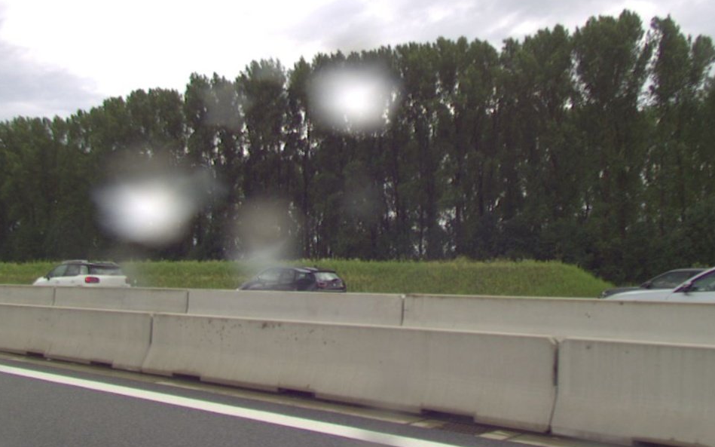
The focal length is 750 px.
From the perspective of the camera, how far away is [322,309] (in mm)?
14248

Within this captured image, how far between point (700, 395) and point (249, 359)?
5074 mm

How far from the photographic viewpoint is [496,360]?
6.99m

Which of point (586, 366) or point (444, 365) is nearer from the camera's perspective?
point (586, 366)

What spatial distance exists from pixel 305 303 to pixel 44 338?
15.8 feet

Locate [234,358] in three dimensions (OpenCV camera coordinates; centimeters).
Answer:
(-153, 163, 926)

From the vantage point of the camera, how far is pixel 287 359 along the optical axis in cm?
867

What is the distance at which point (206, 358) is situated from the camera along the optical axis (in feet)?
31.3

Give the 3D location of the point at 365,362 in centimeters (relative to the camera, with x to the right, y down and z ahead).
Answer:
(8, 143, 793)

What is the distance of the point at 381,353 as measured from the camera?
7.77 metres

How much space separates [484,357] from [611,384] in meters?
1.21

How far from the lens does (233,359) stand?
30.1ft

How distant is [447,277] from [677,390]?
155 feet

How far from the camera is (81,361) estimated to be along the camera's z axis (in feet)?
36.9

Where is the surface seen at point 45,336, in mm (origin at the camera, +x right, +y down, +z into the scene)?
(-5194, 1819, 12206)

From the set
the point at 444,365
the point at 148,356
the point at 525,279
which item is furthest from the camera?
the point at 525,279

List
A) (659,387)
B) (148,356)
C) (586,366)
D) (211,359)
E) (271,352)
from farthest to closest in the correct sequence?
(148,356)
(211,359)
(271,352)
(586,366)
(659,387)

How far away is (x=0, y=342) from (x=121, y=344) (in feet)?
12.1

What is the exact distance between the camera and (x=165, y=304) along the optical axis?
17377 mm

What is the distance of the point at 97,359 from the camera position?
11.0 meters

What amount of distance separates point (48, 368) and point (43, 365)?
14cm

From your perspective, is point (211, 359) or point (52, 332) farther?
point (52, 332)
